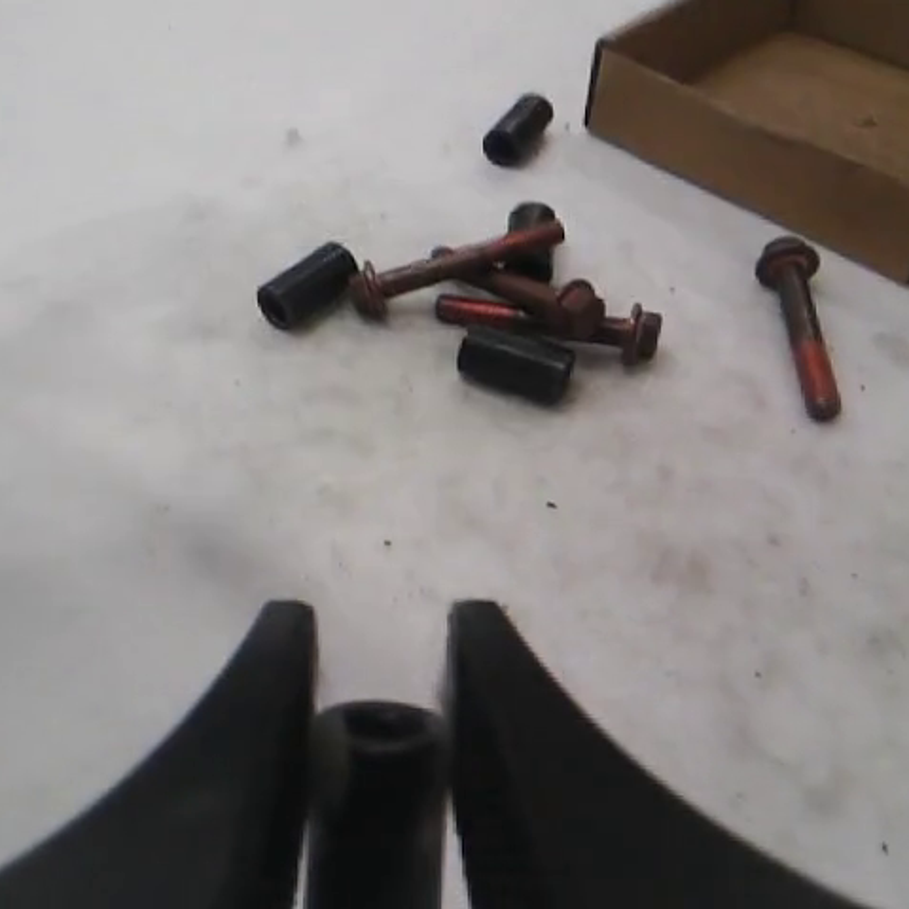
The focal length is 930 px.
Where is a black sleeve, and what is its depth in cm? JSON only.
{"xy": [375, 758], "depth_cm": 10.1}
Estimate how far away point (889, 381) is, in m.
0.299
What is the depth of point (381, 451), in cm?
27.9
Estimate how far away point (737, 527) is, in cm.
26.0
